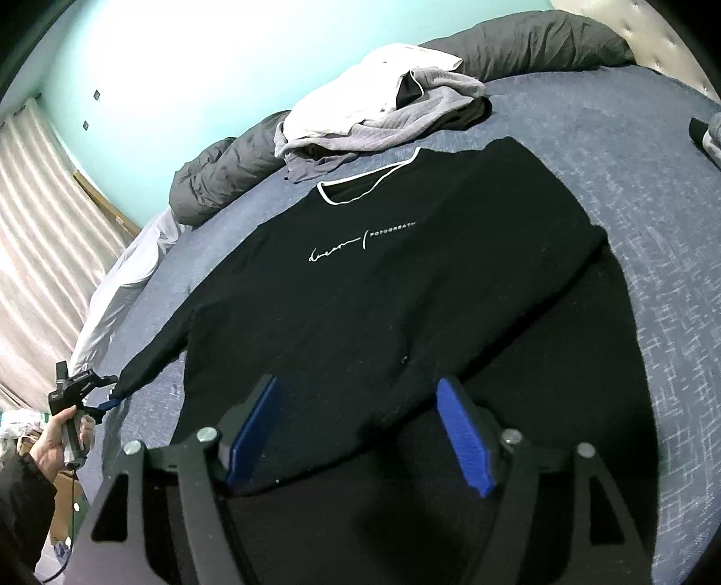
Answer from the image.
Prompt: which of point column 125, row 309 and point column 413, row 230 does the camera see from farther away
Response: Point column 125, row 309

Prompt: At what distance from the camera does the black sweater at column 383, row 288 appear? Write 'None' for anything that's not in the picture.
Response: 21.5 cm

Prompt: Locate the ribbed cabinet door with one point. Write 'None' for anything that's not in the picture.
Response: None

